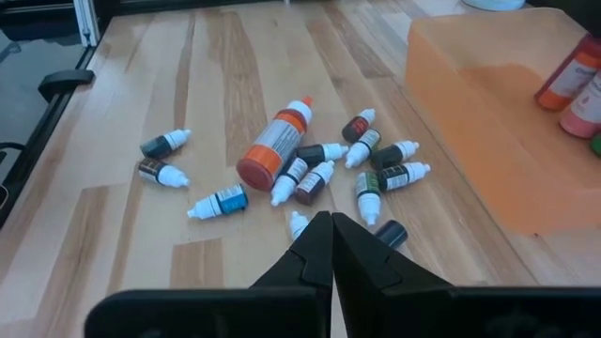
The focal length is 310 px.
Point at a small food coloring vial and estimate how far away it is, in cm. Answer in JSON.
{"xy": [228, 201], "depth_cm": 24.5}
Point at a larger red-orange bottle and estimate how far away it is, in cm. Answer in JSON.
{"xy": [259, 165], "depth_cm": 25.0}
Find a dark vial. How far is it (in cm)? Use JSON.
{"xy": [391, 234], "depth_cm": 22.1}
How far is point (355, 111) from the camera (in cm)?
34.2
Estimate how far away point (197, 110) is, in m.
0.35
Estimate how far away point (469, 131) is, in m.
0.28
